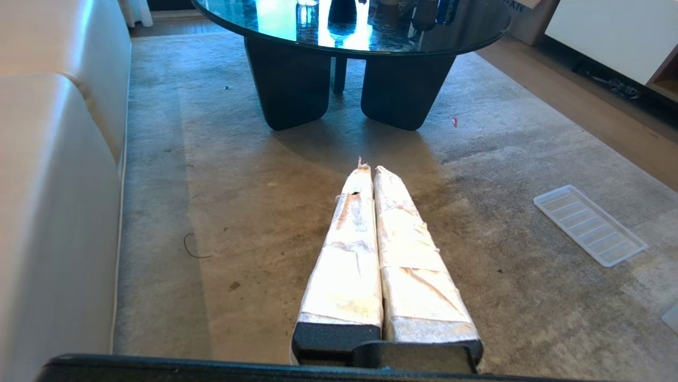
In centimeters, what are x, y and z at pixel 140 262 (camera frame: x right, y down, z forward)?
(-48.0, 16.1, 82.2)

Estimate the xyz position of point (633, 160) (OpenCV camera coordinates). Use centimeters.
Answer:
(111.3, -13.5, 127.7)

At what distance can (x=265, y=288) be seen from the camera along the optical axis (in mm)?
804

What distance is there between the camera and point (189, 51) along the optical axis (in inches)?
63.61

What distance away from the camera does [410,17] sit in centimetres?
92.1

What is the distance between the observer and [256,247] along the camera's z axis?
878 millimetres

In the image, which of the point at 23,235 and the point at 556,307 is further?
the point at 556,307

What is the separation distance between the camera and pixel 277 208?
97.3 centimetres

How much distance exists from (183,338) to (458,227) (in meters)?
0.747

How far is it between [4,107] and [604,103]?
2.072 m

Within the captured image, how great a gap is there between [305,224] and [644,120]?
62.82 inches

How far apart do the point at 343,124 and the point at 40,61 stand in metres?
0.867

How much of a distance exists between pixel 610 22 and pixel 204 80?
1.840 m

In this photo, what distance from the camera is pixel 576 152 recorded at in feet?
4.193

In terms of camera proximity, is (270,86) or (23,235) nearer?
(23,235)

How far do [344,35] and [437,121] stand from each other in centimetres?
68.1

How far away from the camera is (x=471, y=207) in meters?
1.032

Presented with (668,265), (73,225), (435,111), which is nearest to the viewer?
(73,225)

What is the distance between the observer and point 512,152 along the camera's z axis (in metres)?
1.245

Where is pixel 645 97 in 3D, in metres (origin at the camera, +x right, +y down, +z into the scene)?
(1.483, -0.474, 1.636)

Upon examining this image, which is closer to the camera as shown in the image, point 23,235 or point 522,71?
point 23,235

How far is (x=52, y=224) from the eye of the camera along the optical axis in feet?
1.366

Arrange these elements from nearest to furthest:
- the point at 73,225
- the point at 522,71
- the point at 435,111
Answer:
the point at 73,225, the point at 435,111, the point at 522,71
